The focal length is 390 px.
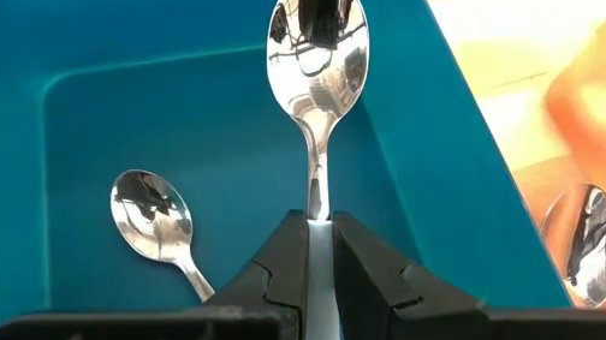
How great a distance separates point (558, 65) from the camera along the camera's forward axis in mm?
250

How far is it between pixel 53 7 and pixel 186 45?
63 millimetres

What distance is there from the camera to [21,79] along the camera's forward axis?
0.173 metres

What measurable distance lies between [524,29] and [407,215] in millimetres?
162

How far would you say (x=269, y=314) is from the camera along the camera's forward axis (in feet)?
0.117

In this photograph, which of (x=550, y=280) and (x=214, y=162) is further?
(x=214, y=162)

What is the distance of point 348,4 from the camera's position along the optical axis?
109 mm

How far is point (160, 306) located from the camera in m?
0.163

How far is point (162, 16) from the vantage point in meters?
0.183

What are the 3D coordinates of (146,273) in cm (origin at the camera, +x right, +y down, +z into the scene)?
(-6.9, 4.5, 16.7)

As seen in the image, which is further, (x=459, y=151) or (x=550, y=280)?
(x=459, y=151)

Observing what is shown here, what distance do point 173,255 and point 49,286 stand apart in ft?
0.175

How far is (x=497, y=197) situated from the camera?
0.149 metres

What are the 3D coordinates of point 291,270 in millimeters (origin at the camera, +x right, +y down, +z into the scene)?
(-2, 18, 71)

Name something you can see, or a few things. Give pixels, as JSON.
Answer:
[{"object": "pale handle", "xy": [315, 234]}]

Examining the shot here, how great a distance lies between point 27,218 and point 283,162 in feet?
0.375

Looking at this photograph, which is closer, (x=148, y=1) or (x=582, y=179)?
(x=148, y=1)

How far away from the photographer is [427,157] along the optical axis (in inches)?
7.04
